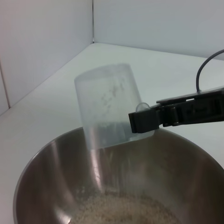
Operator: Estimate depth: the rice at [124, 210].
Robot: about 36.4 centimetres
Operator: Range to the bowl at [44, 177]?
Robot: about 32.3 centimetres
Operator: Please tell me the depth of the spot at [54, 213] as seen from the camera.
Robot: about 33.3 centimetres
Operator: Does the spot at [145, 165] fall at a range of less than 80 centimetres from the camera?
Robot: yes
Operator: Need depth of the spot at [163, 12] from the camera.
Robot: about 74.7 centimetres
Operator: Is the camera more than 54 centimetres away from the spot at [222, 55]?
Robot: yes
